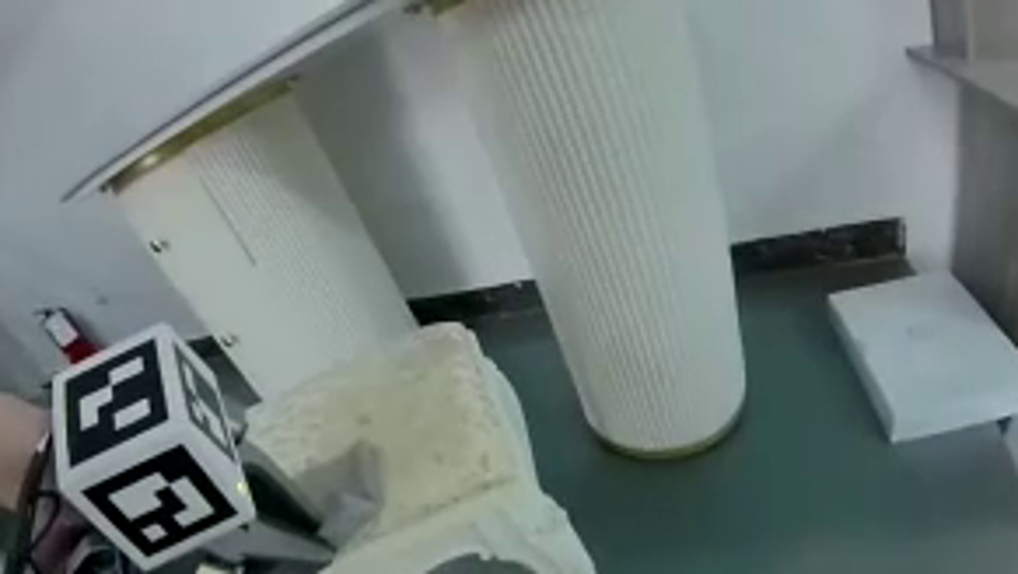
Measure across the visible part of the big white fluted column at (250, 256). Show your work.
Real size ≈ 36.0 cm
Edges: (182, 293), (348, 203)
Size in pixels = √((348 − 182)² + (293 − 203)²) = 189 px
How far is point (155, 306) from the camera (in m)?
1.93
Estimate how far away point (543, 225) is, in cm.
66.0
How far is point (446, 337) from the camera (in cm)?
53.1
